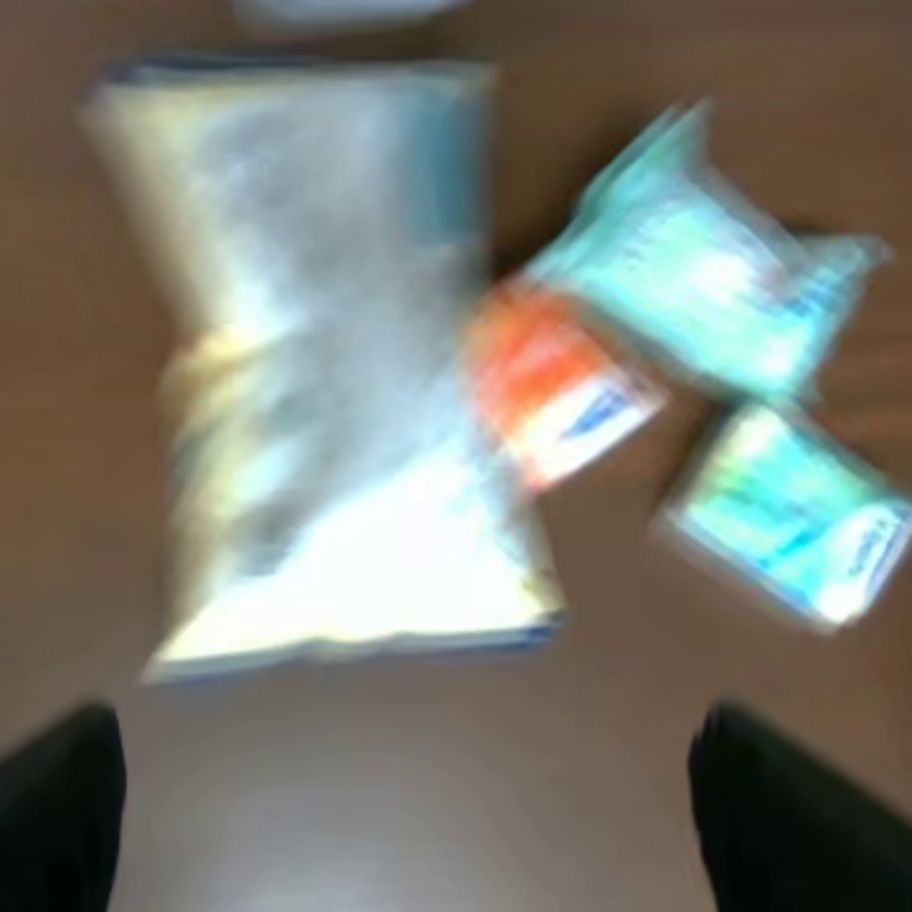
The gripper's remaining advance to be level with the orange packet is 199 millimeters.
With the gripper as reference, the orange packet sits to the right.
